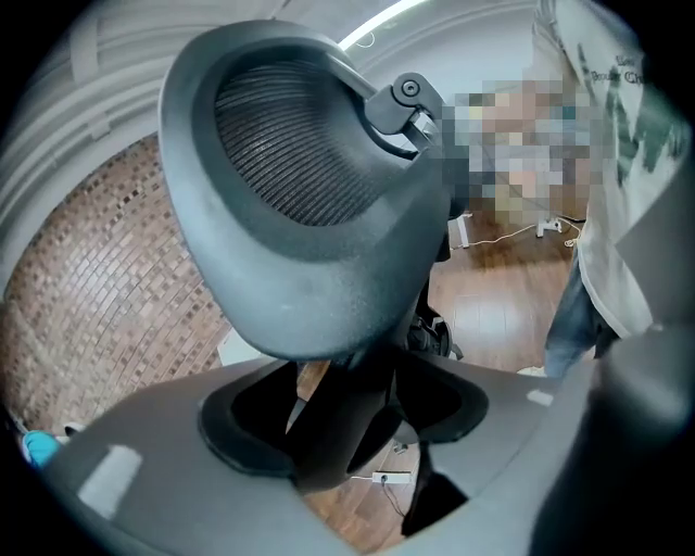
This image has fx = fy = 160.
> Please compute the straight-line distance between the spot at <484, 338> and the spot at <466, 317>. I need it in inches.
7.7in
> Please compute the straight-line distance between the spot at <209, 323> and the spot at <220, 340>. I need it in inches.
6.2in
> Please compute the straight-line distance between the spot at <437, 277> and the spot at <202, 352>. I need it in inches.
77.5in
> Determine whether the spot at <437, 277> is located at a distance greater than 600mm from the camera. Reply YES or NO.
YES
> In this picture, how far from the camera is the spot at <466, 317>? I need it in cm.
96.9cm
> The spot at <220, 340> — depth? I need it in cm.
98.1cm
